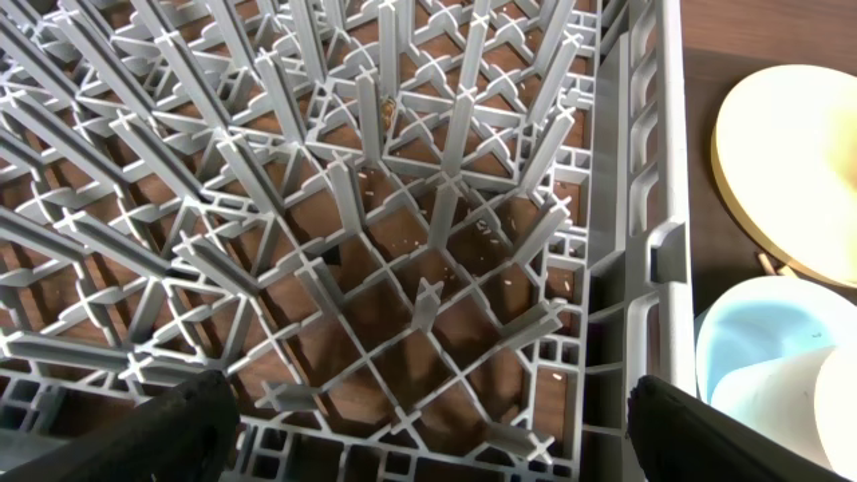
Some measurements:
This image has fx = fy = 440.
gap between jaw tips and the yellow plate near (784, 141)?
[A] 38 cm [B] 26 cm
[A] 38 cm
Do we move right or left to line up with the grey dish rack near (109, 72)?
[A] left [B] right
[A] left
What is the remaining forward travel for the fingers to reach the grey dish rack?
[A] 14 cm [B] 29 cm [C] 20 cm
[C] 20 cm
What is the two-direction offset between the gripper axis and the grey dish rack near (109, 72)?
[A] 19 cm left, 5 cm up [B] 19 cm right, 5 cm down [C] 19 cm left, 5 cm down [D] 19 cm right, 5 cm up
[A] 19 cm left, 5 cm up
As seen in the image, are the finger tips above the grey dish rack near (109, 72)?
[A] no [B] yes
[A] no
